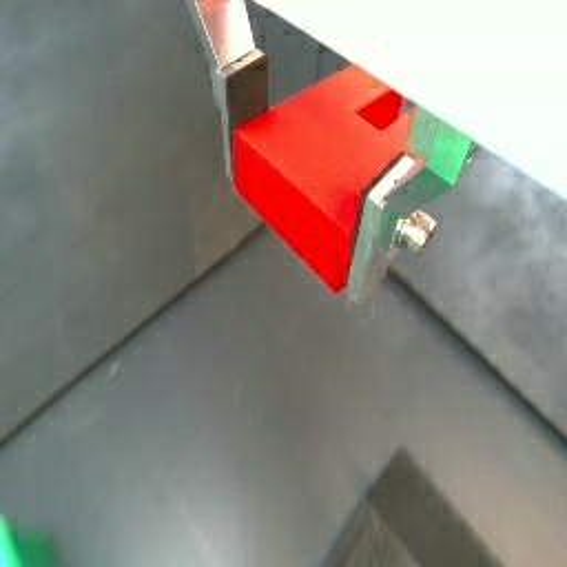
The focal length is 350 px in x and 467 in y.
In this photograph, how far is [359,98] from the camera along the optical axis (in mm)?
175

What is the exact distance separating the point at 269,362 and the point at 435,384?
0.15 meters

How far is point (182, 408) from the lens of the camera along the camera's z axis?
285 millimetres

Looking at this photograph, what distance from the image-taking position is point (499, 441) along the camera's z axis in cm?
28.7

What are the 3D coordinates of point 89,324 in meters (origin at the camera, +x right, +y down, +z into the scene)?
(-0.156, 0.024, 0.286)

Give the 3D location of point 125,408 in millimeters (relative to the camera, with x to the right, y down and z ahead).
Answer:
(-124, 75, 282)

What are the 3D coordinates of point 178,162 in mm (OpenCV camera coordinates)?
(-90, -84, 315)

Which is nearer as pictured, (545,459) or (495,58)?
(495,58)

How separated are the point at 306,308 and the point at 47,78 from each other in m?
0.25

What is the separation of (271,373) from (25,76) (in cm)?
25.4

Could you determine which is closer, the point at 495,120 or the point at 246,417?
the point at 495,120

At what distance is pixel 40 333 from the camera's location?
26.8cm

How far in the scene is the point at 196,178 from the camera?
325 millimetres

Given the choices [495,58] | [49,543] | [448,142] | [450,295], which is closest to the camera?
[495,58]

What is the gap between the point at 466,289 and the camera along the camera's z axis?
1.042 feet

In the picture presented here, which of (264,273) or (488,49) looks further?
(264,273)

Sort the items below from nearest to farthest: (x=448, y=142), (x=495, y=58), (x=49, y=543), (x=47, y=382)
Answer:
(x=495, y=58)
(x=448, y=142)
(x=49, y=543)
(x=47, y=382)

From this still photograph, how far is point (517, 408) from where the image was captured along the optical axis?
300 mm

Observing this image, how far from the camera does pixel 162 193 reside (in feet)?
1.02

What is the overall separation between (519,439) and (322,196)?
0.27 meters

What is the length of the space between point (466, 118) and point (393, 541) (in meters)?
0.24

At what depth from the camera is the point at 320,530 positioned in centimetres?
25.0

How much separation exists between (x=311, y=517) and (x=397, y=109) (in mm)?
216
